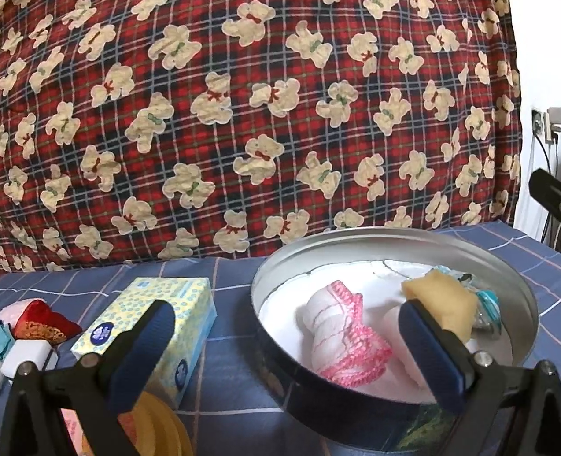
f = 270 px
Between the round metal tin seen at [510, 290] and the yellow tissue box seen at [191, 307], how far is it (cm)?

30.9 cm

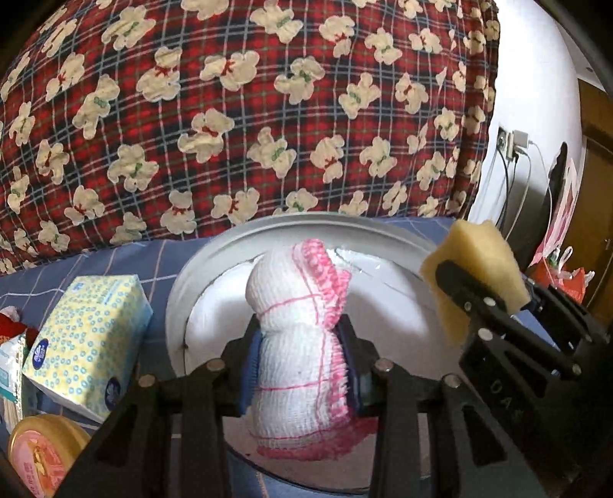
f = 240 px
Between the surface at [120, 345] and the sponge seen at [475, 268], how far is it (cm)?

24.9 cm

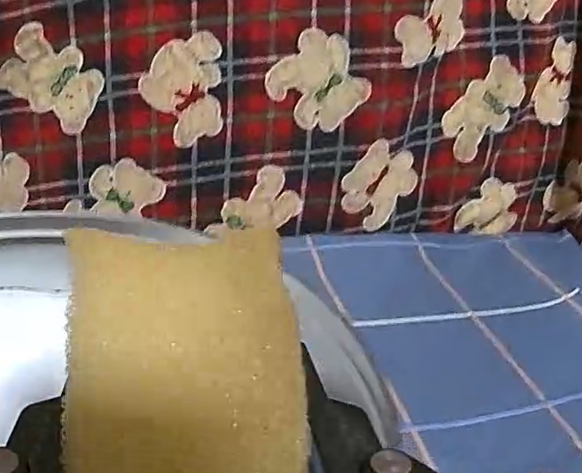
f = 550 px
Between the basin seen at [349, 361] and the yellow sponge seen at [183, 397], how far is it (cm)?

11.6 cm

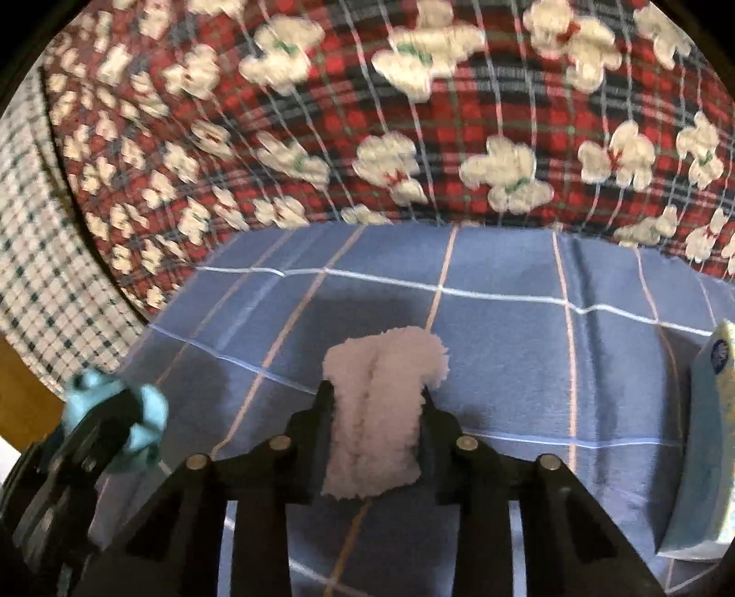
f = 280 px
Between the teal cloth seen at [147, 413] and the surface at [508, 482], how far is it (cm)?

13.2 cm

